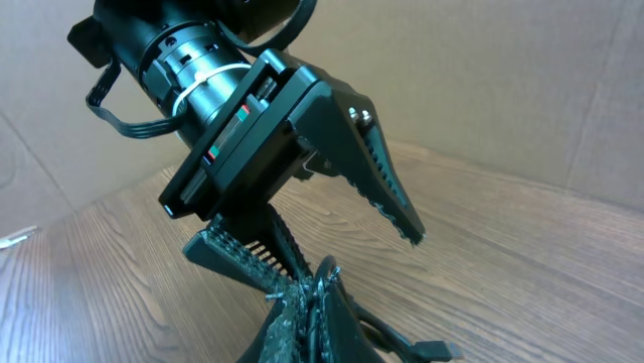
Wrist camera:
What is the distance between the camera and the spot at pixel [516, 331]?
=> Approx. 33.2 cm
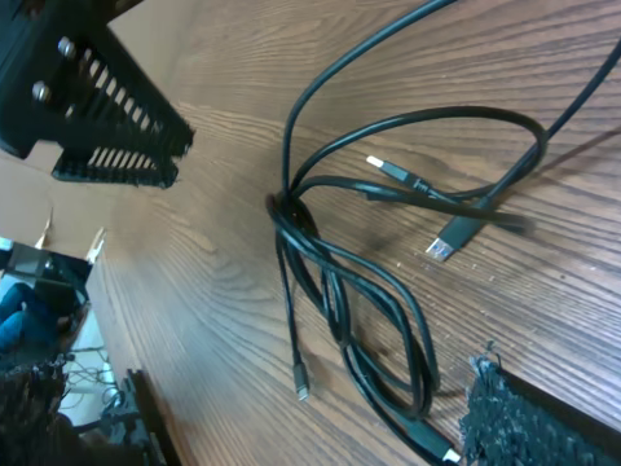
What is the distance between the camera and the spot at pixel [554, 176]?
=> Approx. 24.3 cm
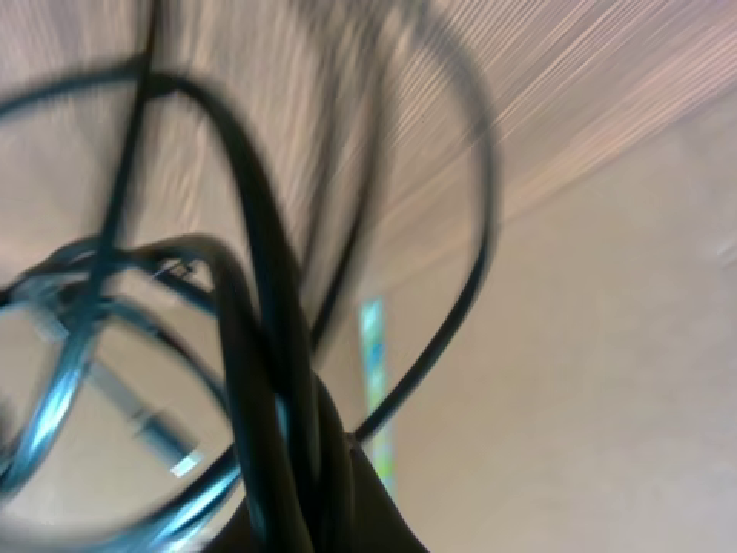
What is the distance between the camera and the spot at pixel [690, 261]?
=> Approx. 41.9 cm
